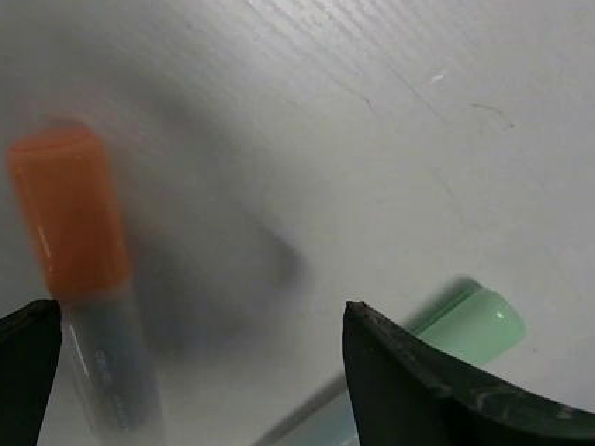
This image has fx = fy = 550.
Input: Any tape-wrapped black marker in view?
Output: no
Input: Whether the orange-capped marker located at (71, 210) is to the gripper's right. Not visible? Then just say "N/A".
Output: no
